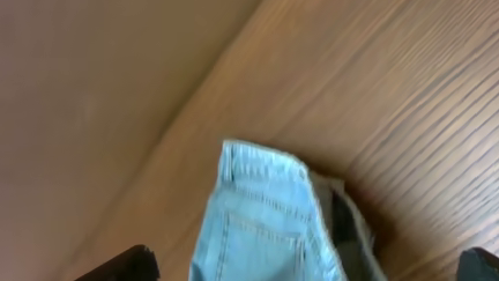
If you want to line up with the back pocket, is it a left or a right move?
Left

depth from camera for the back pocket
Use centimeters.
Approximately 44.6 cm

